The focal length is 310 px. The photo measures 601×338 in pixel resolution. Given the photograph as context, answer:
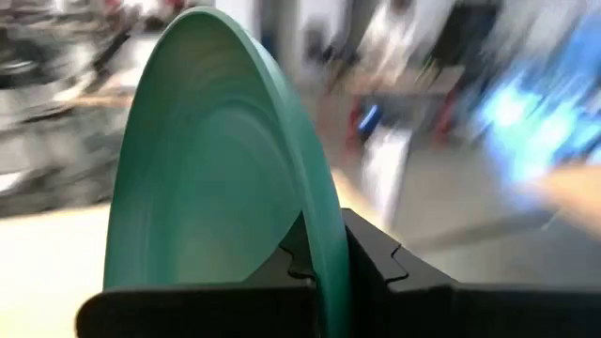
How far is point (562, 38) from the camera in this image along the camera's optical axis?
10.905ft

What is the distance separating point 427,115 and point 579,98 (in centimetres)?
159.9

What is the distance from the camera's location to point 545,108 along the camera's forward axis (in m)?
3.54

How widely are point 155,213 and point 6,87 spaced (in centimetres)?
272.1

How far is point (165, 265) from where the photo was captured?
0.22 m

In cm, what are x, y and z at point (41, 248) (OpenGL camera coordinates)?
(-70.8, -20.6, -80.8)

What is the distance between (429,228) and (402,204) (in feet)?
0.99

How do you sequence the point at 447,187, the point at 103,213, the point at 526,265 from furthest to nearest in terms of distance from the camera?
the point at 447,187, the point at 526,265, the point at 103,213

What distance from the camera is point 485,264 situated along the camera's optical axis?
1798 millimetres

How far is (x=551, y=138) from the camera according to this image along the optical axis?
3.45m

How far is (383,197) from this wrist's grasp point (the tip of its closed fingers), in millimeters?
1303

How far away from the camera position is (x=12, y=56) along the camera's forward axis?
204.9cm

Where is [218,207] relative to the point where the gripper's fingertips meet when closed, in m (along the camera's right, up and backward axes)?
(-0.063, -0.003, -0.075)

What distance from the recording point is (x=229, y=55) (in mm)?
151

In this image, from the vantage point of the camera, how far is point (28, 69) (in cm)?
220.3

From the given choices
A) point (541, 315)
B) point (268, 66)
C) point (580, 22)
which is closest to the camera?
point (541, 315)

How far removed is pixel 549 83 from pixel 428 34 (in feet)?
5.12

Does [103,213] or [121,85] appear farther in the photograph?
[121,85]

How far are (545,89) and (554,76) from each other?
158 mm

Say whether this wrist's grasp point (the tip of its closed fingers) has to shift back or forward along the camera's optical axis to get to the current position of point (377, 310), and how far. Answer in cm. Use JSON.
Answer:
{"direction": "back", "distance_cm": 4.5}

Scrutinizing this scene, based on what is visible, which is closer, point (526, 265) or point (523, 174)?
point (526, 265)

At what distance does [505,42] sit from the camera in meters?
3.37

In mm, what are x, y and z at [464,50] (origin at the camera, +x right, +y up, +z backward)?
(1789, 1363, -3391)

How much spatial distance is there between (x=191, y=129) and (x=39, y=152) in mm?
3153

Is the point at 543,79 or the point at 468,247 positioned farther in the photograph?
the point at 543,79

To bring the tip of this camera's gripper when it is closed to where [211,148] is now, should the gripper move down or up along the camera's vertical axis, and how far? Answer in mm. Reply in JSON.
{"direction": "up", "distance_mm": 33}

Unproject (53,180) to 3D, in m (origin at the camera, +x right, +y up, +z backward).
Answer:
(-2.034, -0.074, -2.427)
